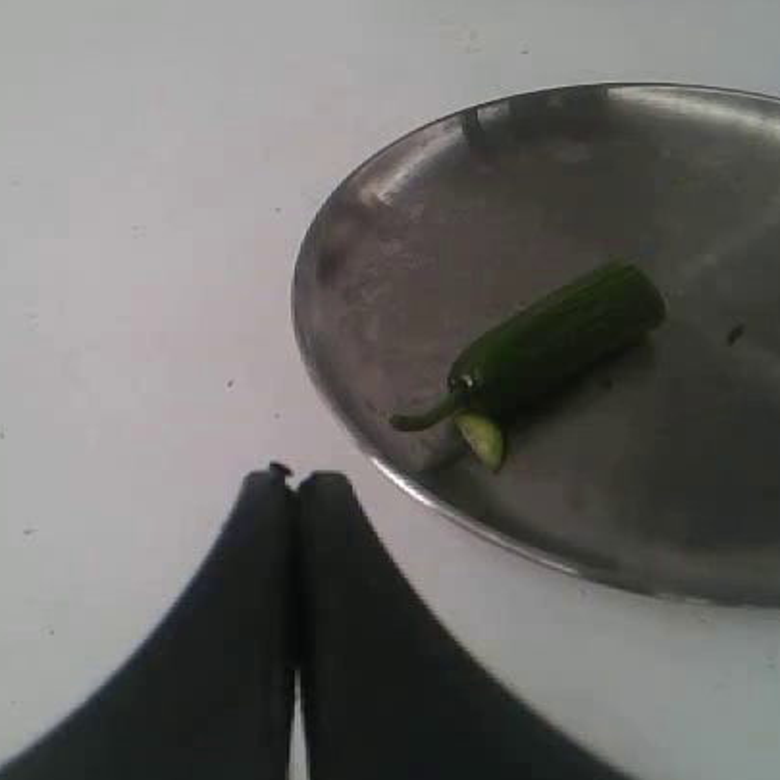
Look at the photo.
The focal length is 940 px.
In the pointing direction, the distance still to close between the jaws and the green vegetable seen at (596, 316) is 18.6 centimetres.
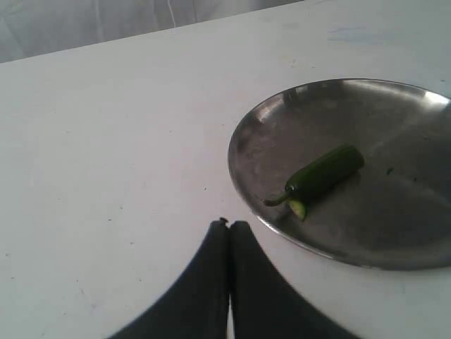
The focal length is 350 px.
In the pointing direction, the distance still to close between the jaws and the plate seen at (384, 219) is 14.5 centimetres.
